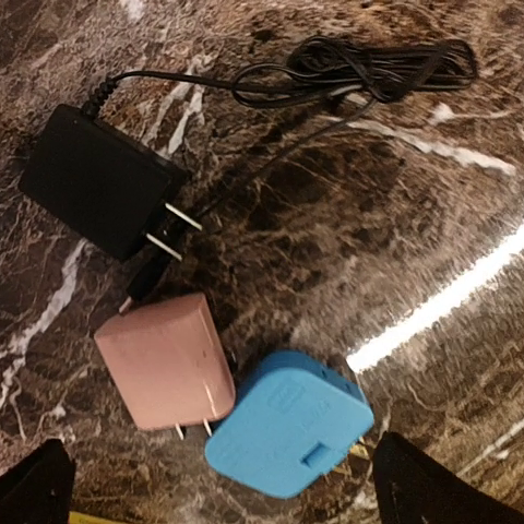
1. Sweeping a sheet leftward across the whole view, which ends up covered last: the black adapter at <92, 175> or the blue block at <296, 420>?
the black adapter
2. Which edge of the image, right or left, should be trimmed inward to remove the blue block at <296, 420> while keeping the black adapter at <92, 175>?
right
